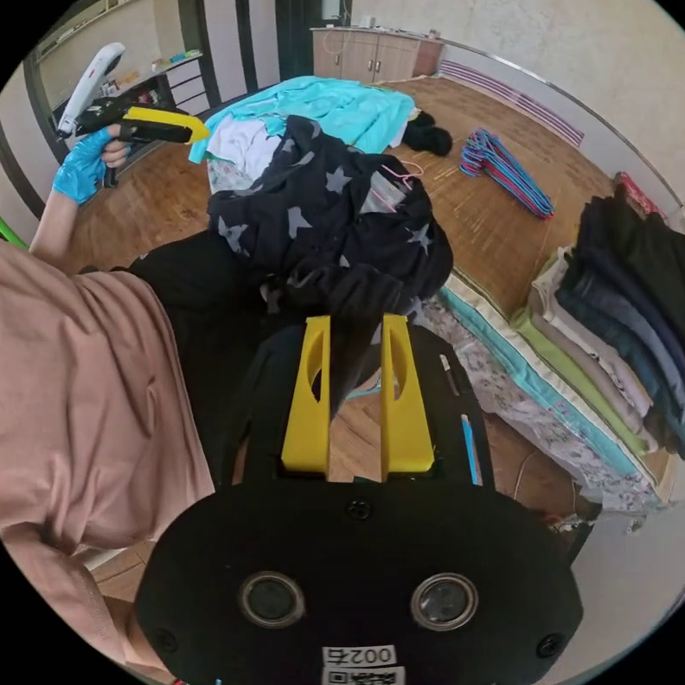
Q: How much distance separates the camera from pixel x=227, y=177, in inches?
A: 34.7 inches
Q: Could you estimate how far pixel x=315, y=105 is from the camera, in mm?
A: 689 millimetres
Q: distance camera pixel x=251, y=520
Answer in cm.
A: 4.5 centimetres
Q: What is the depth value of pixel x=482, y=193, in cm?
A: 63.4 centimetres
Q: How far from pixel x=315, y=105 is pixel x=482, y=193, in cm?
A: 76.6 centimetres
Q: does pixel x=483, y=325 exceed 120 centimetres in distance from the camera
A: no
